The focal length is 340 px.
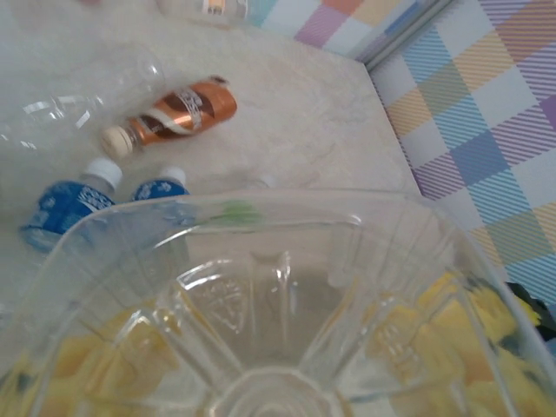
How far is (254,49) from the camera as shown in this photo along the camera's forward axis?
1.955 ft

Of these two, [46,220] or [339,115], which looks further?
[339,115]

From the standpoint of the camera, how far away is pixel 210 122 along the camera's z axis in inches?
16.10

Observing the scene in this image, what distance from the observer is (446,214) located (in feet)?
2.46

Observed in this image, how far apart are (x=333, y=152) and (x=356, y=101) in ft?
0.66

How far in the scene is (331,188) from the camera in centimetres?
56.9

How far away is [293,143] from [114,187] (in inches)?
12.37

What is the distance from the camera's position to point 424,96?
78.0 cm

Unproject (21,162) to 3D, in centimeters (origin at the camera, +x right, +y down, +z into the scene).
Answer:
(-23.2, -4.3, 31.1)

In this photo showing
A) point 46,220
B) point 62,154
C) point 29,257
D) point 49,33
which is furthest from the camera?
point 49,33

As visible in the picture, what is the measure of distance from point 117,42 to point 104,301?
0.37 m

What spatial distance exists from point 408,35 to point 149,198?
735mm

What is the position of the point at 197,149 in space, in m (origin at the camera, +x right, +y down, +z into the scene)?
(-0.097, -0.077, 0.437)

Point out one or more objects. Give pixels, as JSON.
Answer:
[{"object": "clear bottle", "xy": [278, 314]}]

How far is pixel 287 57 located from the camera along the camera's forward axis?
646mm

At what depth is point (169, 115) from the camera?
373 millimetres

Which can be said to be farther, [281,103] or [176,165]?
[281,103]

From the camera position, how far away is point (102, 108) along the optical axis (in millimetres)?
330
